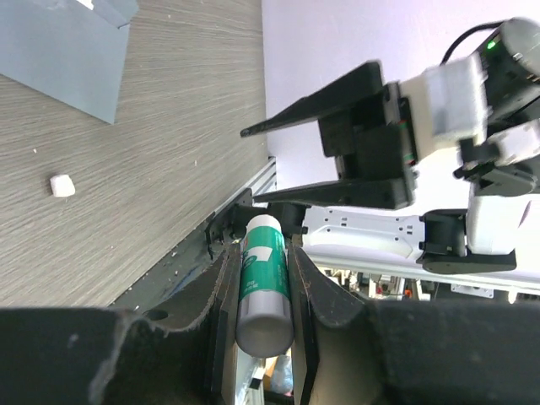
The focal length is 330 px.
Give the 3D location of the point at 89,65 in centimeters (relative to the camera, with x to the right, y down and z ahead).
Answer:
(-16.5, -12.6, 29.7)

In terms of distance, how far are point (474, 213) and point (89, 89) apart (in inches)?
17.52

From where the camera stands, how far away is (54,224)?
0.28m

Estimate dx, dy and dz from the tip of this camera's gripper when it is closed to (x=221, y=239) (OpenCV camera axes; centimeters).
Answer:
(-8.3, 4.3, 43.1)

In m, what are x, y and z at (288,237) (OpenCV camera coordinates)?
(0.029, 0.056, 0.562)

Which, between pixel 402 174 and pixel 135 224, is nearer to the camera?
pixel 402 174

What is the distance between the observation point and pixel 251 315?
100 mm

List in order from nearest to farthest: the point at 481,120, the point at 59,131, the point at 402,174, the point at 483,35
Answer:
1. the point at 481,120
2. the point at 402,174
3. the point at 59,131
4. the point at 483,35

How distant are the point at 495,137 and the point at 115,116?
32.6 centimetres

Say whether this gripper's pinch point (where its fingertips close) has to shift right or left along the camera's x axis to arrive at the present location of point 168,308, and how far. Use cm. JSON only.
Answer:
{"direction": "left", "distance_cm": 1.9}

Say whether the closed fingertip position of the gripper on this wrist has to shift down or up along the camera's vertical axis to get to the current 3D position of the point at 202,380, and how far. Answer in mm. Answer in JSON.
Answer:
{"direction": "down", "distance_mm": 17}

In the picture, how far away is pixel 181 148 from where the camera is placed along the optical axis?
0.46m

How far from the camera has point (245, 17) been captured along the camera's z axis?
631 millimetres

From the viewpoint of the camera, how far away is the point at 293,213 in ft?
1.87

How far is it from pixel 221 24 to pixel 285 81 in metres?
0.28

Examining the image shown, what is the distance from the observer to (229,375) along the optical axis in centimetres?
9.8

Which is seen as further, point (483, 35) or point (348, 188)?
point (483, 35)

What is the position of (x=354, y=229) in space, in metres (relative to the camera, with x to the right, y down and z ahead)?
(0.138, 0.042, 0.544)

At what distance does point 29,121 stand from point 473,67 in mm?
303

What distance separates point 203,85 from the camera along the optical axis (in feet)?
1.65

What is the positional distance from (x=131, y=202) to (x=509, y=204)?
1.384ft

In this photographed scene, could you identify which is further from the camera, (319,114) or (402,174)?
(319,114)

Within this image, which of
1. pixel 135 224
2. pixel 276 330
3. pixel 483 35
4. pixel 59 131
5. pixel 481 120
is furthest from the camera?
pixel 483 35

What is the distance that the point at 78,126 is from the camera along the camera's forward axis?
294mm

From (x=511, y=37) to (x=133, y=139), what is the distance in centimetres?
34.8

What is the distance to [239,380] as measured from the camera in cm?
75.1

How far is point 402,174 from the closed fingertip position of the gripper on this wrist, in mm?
134
